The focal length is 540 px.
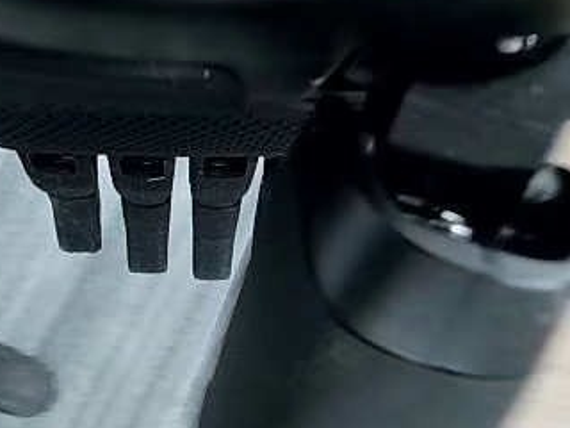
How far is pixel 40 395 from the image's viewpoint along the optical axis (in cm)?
45.7

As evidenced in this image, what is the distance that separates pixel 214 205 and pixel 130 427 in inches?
17.24

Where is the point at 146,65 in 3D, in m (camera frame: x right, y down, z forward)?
(-0.015, -0.016, 0.056)

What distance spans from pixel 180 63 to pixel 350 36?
0.017 meters

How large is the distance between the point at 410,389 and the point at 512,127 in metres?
0.030

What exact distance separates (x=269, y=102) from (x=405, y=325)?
0.093ft

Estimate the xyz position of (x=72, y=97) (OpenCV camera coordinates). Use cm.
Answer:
(-2.5, -1.4, 6.1)

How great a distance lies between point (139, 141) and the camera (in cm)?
7.9

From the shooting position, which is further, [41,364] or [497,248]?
[41,364]

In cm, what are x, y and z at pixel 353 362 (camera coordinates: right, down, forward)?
(0.8, 1.7, 6.2)

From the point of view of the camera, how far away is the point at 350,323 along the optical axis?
0.060 metres

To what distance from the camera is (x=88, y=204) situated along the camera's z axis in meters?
0.142

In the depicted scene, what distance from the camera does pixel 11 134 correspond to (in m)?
0.078

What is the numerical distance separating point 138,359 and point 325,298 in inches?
19.02

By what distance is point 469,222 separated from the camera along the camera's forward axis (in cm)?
5.9

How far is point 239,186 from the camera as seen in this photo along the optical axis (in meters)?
0.121

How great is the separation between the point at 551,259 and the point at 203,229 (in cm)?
10.0

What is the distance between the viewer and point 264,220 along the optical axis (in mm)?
67

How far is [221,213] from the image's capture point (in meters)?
0.136

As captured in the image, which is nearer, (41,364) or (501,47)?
(501,47)
